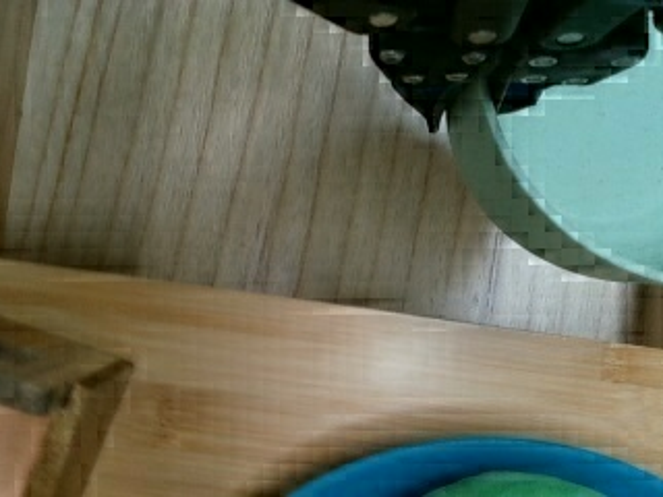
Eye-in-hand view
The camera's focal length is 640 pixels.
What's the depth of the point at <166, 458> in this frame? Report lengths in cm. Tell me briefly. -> 22.7 cm.
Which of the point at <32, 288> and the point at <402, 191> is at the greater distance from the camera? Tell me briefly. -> The point at <402, 191>, by depth.
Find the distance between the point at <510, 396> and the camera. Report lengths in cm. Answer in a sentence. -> It's 23.3 cm away.
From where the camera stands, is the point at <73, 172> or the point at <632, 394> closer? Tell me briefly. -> Looks like the point at <632, 394>.
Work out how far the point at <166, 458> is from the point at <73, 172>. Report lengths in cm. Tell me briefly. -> 16.6 cm
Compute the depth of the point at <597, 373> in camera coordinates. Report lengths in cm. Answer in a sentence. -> The camera is 23.5 cm from the point at <597, 373>.
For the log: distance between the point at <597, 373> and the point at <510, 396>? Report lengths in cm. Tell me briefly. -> Looks like 3.3 cm.
